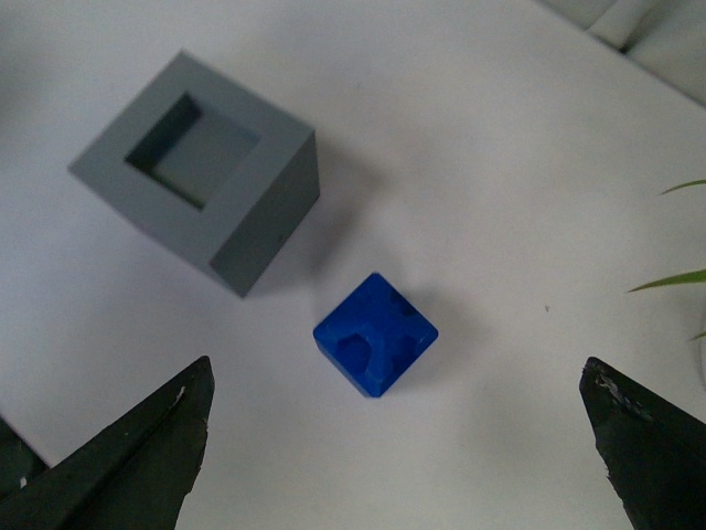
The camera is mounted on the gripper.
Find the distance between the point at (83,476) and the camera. about 6 centimetres
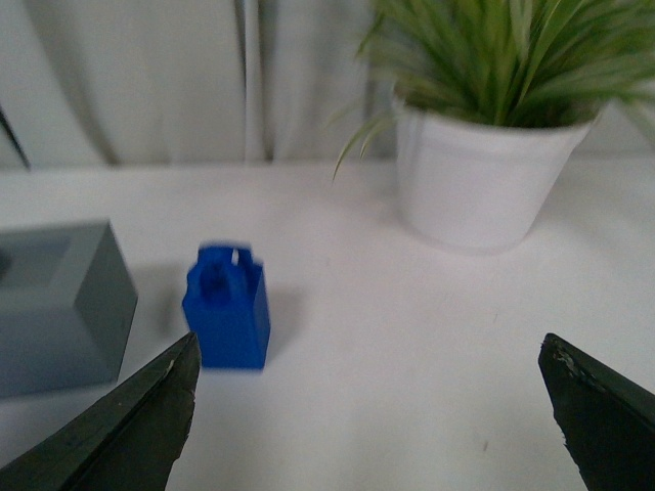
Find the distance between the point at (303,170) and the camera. about 57 centimetres
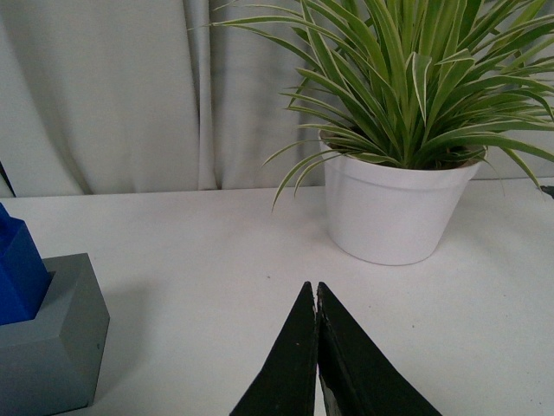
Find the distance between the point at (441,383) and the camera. about 29 centimetres
